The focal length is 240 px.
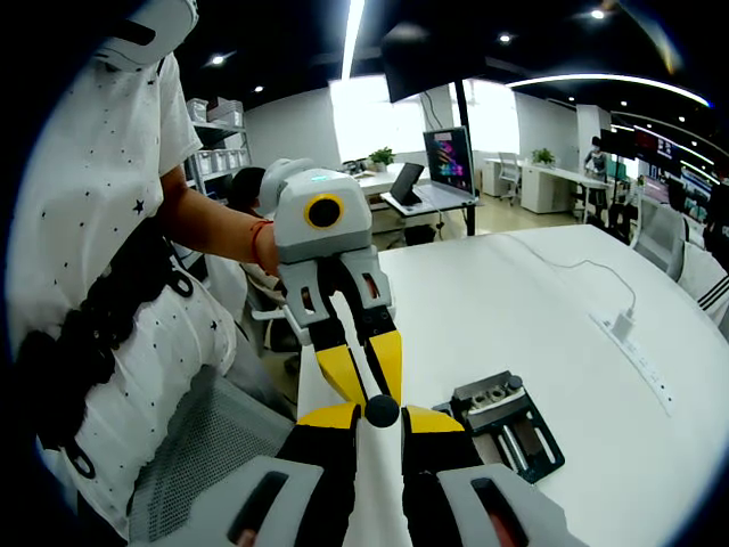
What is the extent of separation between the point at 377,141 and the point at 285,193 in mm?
4215

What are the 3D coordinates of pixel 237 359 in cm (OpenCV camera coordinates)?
(-18.2, 9.3, 27.5)

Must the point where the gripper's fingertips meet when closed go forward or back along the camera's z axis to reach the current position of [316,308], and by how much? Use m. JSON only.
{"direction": "forward", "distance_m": 0.039}

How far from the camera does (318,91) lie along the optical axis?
295.0cm

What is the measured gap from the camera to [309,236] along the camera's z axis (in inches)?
6.78

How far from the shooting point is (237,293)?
799mm

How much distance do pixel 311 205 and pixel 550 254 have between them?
2.249 feet

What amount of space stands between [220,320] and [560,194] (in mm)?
4015

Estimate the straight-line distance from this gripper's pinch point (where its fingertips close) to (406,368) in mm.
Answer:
235

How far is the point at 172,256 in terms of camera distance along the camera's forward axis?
0.20 metres

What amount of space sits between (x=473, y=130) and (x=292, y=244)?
4.62 meters

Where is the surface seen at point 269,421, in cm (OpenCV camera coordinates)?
(-13.7, 17.1, 26.1)

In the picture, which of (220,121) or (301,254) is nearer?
(301,254)

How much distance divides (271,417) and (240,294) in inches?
26.25

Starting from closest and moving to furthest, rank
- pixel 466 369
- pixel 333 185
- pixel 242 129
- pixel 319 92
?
pixel 333 185 → pixel 466 369 → pixel 242 129 → pixel 319 92

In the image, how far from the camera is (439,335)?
39.4cm

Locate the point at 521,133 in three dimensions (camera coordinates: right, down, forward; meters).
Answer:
(2.816, -3.000, 3.306)

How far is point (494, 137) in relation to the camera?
3.41 m

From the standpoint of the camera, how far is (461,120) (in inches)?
25.53

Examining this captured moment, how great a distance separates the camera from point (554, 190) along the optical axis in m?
2.55

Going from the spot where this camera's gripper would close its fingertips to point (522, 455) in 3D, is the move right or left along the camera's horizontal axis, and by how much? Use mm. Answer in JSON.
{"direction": "right", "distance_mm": 149}

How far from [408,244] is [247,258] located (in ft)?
6.16

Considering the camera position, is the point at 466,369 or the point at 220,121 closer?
the point at 466,369

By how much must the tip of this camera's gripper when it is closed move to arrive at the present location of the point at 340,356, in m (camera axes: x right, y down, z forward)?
(-0.025, -0.021, 0.017)

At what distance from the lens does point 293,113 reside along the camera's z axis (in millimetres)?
3106

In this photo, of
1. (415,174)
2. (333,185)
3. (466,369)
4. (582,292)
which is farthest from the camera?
(415,174)

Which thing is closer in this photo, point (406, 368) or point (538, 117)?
point (406, 368)
